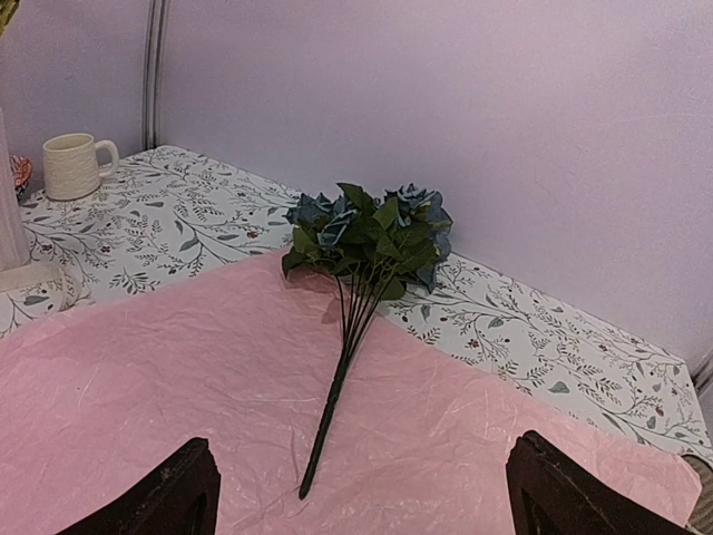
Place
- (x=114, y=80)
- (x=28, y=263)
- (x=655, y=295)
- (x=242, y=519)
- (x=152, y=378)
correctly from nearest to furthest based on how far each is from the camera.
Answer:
(x=242, y=519), (x=152, y=378), (x=28, y=263), (x=655, y=295), (x=114, y=80)

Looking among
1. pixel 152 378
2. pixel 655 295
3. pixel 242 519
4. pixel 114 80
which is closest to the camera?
pixel 242 519

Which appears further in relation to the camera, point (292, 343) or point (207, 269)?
point (207, 269)

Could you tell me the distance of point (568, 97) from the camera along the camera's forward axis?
1.343ft

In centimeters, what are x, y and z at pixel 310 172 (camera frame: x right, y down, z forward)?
(-8.1, -15.8, 62.6)

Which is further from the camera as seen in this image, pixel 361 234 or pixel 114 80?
pixel 114 80

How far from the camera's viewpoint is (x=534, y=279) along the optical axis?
0.541m

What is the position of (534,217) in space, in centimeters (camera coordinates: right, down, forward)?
(25.2, -6.8, 50.2)

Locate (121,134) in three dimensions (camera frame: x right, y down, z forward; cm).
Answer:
(-50.5, -28.0, 66.9)

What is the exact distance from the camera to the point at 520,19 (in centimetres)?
38.9

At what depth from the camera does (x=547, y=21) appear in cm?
37.5

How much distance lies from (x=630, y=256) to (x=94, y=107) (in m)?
0.973

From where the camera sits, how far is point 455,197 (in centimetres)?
54.2

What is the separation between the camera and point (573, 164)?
44.5cm

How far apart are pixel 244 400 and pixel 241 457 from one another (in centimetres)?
5.3

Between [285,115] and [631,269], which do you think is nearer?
[631,269]

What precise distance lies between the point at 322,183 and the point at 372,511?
50.7 cm

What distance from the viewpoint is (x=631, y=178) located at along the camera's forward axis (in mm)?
414

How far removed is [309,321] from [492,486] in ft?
0.790

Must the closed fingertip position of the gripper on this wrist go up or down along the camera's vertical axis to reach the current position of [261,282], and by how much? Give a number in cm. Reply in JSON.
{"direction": "up", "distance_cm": 3.3}

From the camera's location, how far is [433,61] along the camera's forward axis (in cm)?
46.5

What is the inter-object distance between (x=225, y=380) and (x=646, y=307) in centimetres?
59.0

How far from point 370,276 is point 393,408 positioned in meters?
0.156

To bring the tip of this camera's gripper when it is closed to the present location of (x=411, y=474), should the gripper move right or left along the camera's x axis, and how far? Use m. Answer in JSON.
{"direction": "right", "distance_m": 0.041}

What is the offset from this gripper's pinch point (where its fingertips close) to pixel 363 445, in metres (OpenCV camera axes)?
(0.003, 0.092, 0.188)

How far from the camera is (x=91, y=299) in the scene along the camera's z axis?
338mm

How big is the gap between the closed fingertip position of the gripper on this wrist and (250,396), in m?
0.231
